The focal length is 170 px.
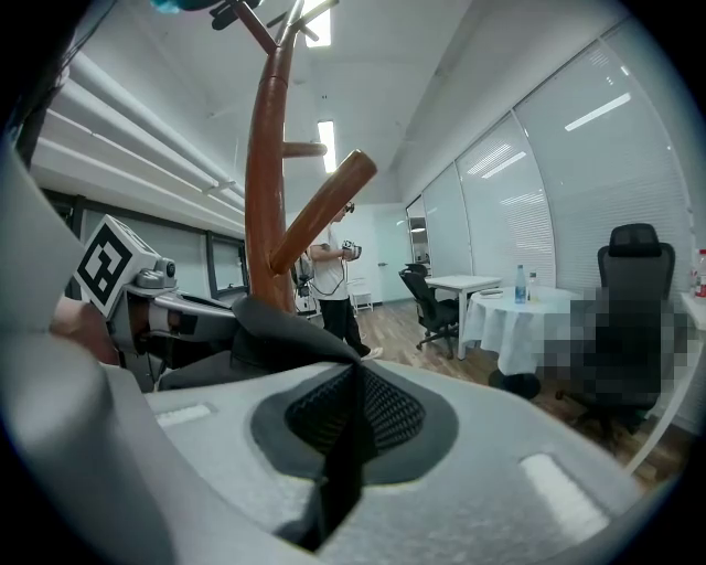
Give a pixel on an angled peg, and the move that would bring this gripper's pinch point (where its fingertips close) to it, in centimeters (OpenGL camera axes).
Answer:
(325, 211), offset (-1.0, 9.1, 1.5)

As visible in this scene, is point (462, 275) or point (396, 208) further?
point (396, 208)

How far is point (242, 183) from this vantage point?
2.23m

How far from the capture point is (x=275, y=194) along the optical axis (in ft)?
0.38

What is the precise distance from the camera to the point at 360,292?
153.63 inches

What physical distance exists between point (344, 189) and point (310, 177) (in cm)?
433.2

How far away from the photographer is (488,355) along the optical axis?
138.4cm

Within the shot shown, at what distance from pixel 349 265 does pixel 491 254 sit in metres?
2.94

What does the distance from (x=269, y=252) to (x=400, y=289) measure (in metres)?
4.28

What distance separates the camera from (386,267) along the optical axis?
4.11 meters

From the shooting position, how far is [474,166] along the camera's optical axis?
157.6 cm

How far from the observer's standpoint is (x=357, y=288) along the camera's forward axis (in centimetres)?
405.3

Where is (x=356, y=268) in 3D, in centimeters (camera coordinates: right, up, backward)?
(2.6, 22.0, -402.1)

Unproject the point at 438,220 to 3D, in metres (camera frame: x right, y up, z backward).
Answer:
(1.431, 0.999, -2.640)

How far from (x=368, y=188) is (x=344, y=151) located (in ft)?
3.85

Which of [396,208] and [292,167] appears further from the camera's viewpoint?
[396,208]

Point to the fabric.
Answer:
(289,332)

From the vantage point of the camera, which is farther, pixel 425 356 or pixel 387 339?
pixel 387 339

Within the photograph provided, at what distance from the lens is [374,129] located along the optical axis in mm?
2421
